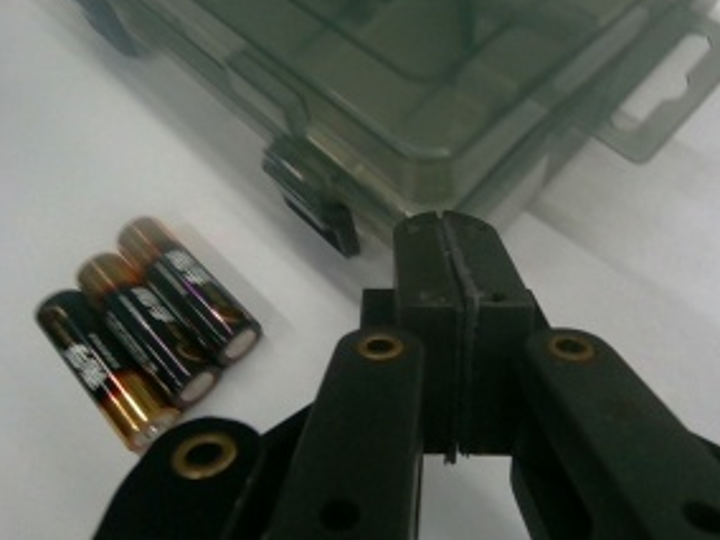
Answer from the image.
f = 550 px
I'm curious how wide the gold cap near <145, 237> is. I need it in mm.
13 millimetres.
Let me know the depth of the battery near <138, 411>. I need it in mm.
132 millimetres.
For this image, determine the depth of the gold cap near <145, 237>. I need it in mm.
153 millimetres.
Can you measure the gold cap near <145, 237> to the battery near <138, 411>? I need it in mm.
47 millimetres.
